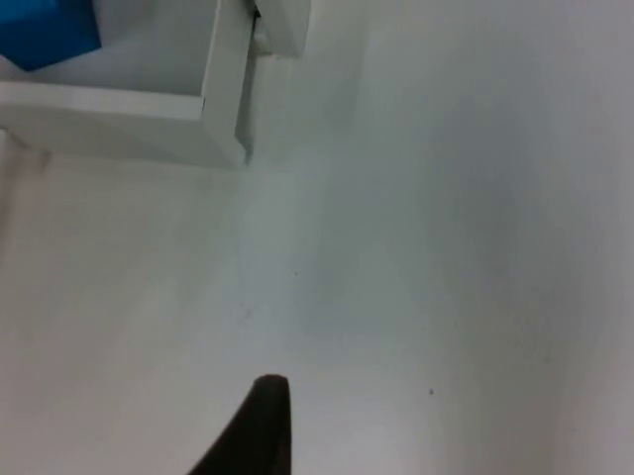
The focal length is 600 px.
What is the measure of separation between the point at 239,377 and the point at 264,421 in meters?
0.26

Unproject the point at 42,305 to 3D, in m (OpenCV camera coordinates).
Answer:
(-0.165, 0.030, 0.367)

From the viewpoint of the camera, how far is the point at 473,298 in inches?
13.15

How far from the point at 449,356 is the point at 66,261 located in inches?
9.18

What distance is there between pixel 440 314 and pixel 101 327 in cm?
19.8

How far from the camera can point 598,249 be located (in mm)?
329

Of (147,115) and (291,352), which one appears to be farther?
(291,352)

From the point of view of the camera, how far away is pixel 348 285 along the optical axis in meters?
0.34

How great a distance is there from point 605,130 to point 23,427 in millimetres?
374

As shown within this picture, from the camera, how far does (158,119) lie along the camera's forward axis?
304 mm

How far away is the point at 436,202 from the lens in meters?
0.34

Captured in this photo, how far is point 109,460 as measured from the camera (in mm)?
346

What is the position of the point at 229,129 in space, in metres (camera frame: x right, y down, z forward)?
(-0.048, -0.070, 0.335)

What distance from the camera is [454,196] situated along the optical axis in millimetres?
345

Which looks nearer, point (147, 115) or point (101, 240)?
point (147, 115)

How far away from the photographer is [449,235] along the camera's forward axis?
0.34m

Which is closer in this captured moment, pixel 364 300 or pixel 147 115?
pixel 147 115

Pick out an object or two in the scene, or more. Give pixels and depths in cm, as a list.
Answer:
- block (45,30): 36.0 cm
